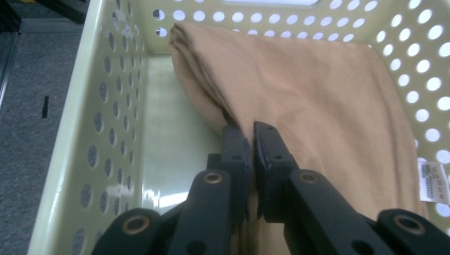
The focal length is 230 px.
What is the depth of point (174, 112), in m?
0.176
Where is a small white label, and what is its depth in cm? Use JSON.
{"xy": [435, 192], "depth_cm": 14.0}
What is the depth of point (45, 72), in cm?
92.7
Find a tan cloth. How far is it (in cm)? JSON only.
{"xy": [308, 86], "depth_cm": 18.0}
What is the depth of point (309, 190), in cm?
6.6
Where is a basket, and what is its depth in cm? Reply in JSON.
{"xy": [136, 140], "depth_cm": 14.8}
